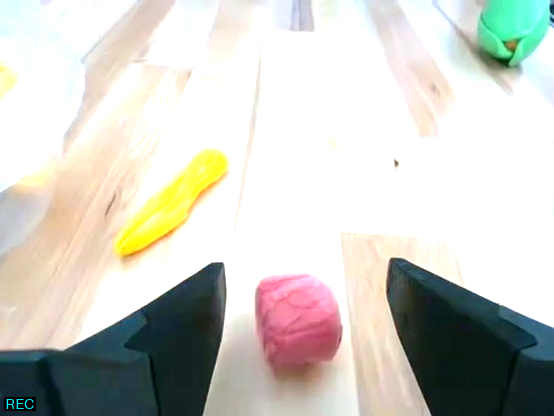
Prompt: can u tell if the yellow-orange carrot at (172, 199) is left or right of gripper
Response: Left

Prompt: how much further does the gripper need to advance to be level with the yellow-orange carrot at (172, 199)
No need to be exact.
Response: 51 millimetres

